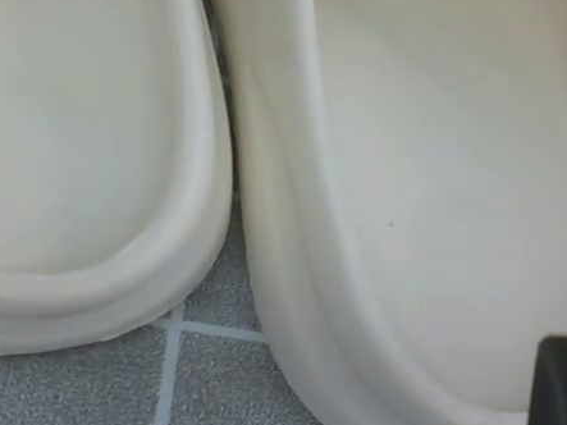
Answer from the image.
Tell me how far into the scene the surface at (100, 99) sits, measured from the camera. It's about 10.0 in away.
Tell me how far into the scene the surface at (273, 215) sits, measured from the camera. It's about 9.6 in away.
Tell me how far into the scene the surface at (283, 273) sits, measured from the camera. It's about 9.3 in away.
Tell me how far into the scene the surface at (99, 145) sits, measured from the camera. It's about 9.7 in away.
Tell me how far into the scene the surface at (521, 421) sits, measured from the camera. It's about 8.5 in away.
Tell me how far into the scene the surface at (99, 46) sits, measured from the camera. It's about 10.4 in away.
